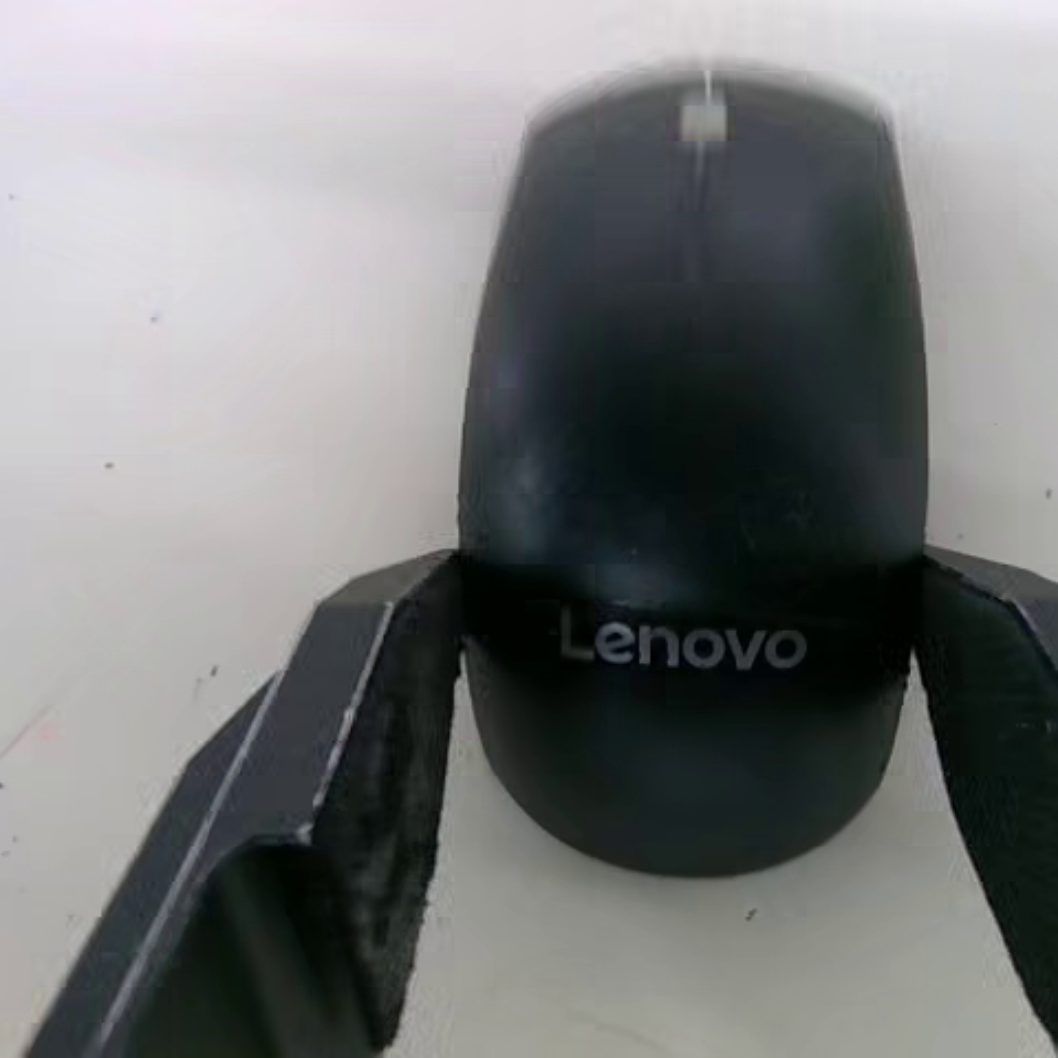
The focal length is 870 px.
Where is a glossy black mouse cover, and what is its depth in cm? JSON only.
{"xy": [695, 428], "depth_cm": 9.2}
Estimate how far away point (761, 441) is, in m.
0.091
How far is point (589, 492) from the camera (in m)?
0.093
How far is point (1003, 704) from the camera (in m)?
0.075
